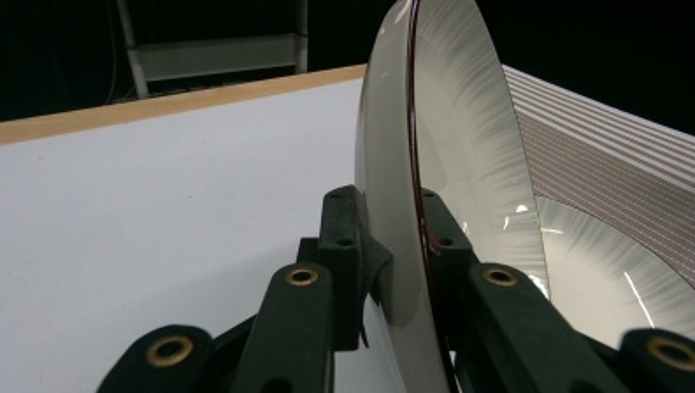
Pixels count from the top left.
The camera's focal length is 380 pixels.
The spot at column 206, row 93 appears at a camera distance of 51.7 cm.
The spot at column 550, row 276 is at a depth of 26.3 cm.
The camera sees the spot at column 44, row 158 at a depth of 33.3 cm.
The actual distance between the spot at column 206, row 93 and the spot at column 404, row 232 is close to 50.6 cm.
